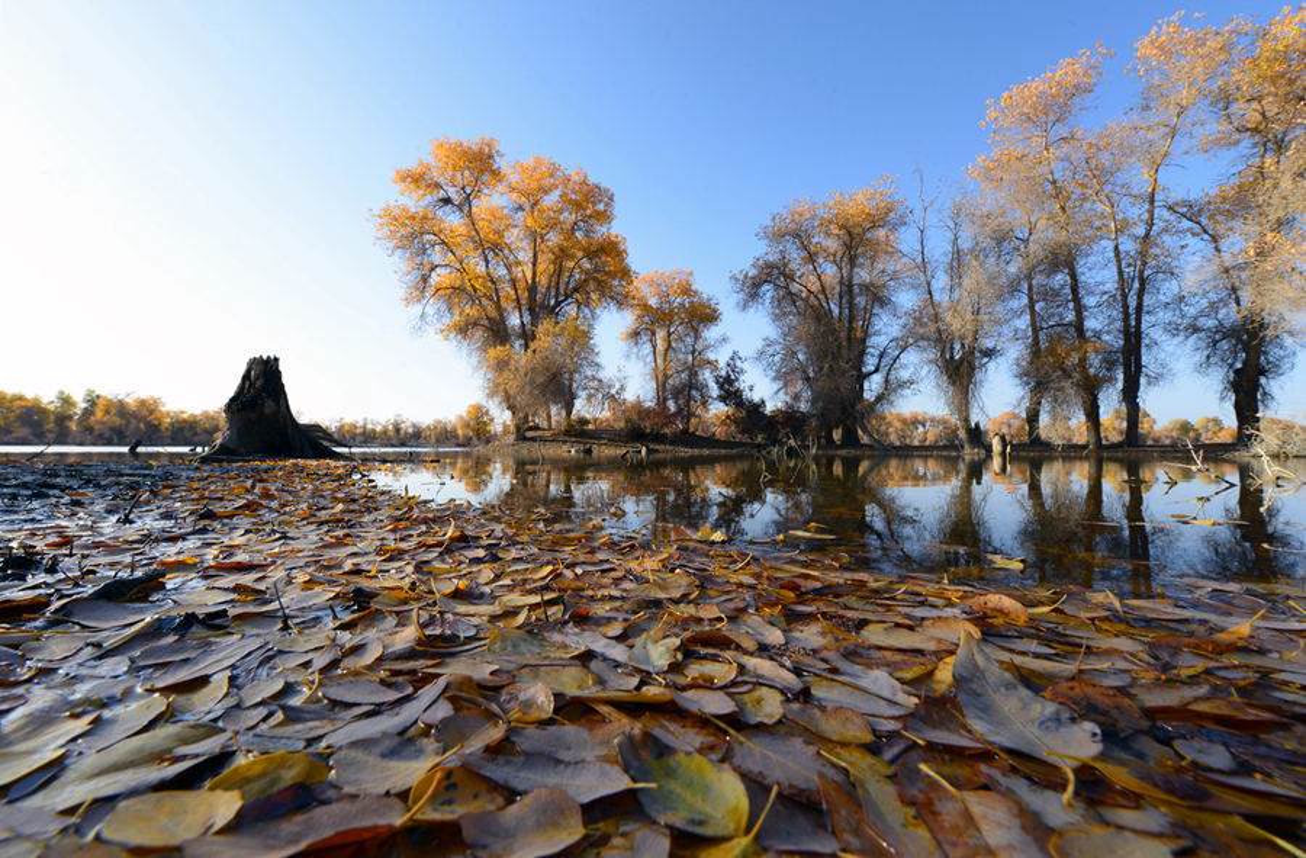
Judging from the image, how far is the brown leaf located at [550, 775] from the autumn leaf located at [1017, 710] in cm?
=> 14.9
